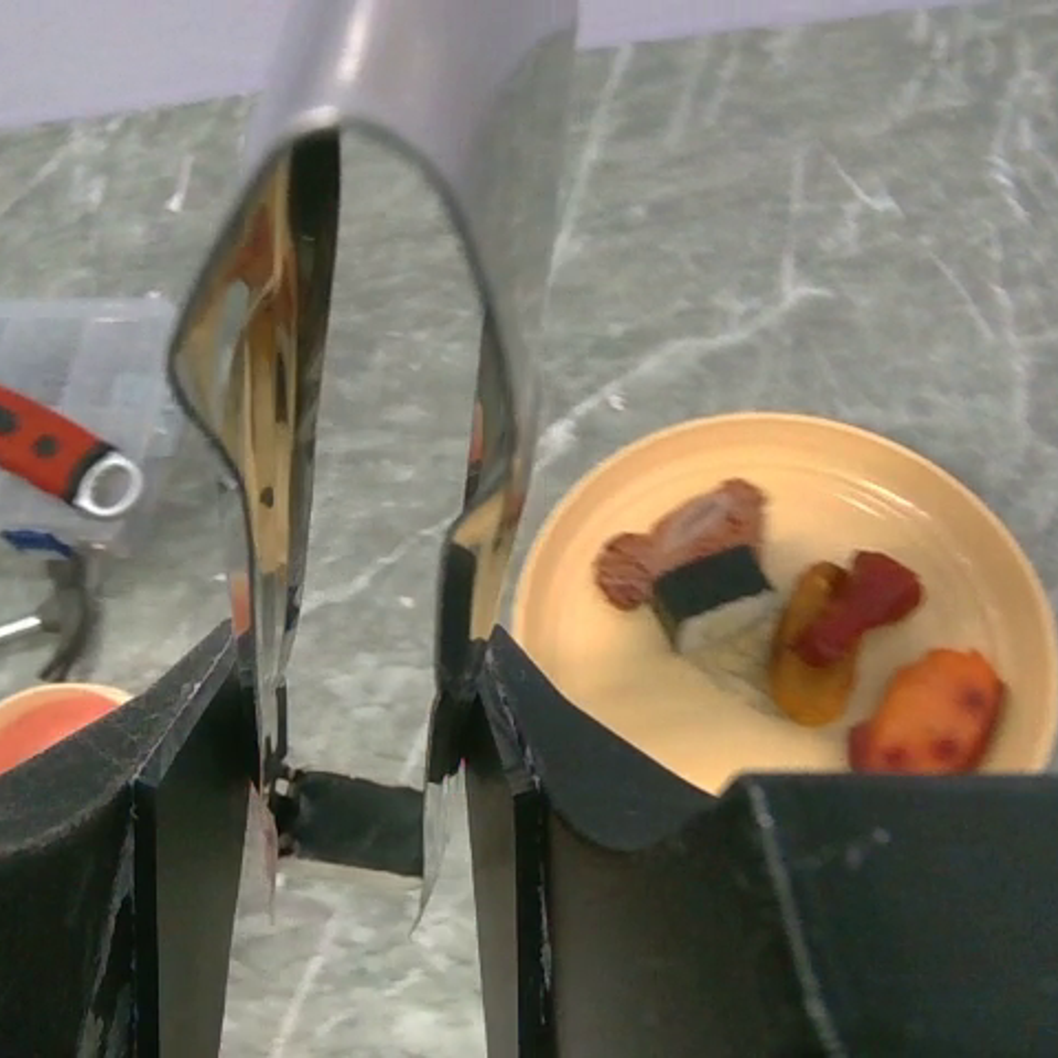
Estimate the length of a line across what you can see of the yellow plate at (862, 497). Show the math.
Actual span ≈ 19.9 cm
Opposite edges: (513, 616), (1039, 583)
Span in the image = √((1039 - 513)² + (616 - 583)²) = 527 px
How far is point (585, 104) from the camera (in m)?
0.55
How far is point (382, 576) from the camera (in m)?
0.45
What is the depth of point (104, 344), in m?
0.49
